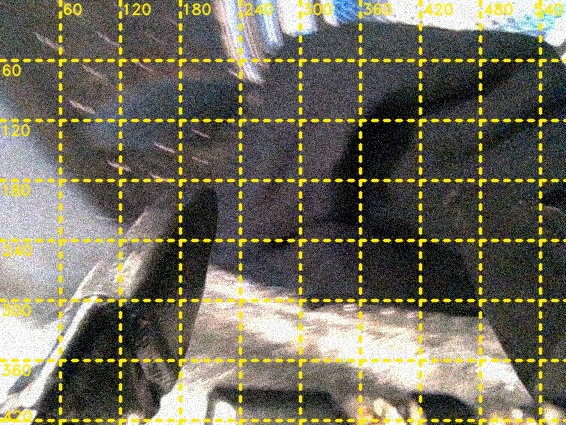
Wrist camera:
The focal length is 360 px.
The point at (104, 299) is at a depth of 56 mm.
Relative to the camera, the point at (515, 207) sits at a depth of 77 mm.
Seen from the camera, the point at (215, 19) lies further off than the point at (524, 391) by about 449 mm.
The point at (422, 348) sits 135 mm from the camera.
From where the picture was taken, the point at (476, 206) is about 87 mm away.
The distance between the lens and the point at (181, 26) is 497 mm.
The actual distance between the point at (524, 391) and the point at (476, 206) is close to 41 mm.
